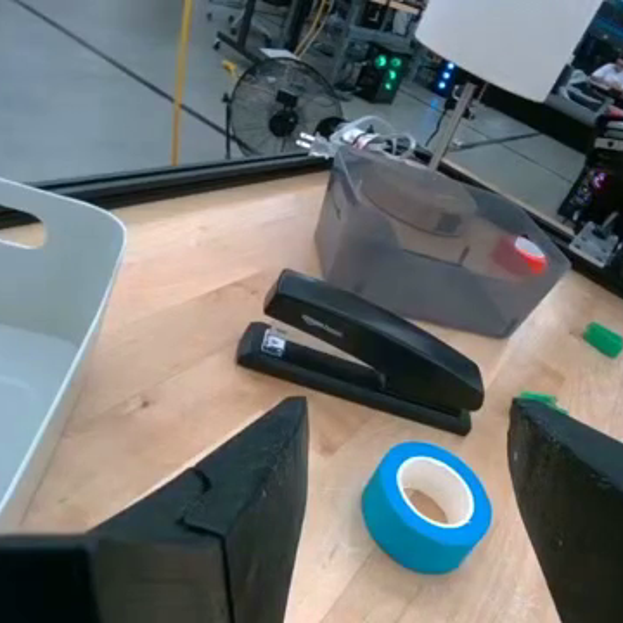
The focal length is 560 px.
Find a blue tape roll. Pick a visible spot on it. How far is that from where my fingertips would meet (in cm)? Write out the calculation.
Where the fingertips would meet: pixel (404, 415), depth ≈ 11.0 cm
Blue tape roll: pixel (426, 545), depth ≈ 25.7 cm
Ahead = object depth − fingertip depth = 25.7 − 11.0 = 14.7 cm
Right of the fingertips ≈ 2.4 cm
Down from the fingertips ≈ 8.6 cm
Straight-line distance = √(ahead² + right² + down²) = √(14.7² + 2.4² + 8.6²) = 17.2 cm
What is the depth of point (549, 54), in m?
0.552
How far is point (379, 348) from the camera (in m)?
0.332
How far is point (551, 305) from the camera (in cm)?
60.3
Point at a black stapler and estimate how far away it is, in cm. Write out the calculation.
Location: (419, 383)
Edges: (351, 400), (382, 310)
Apparent span = √((382 − 351)² + (400 − 310)²) = 95 px
True span ≈ 5.9 cm
Depth = focal length × true span ÷ apparent span = 560 × 5.9 ÷ 95 = 34.8 cm
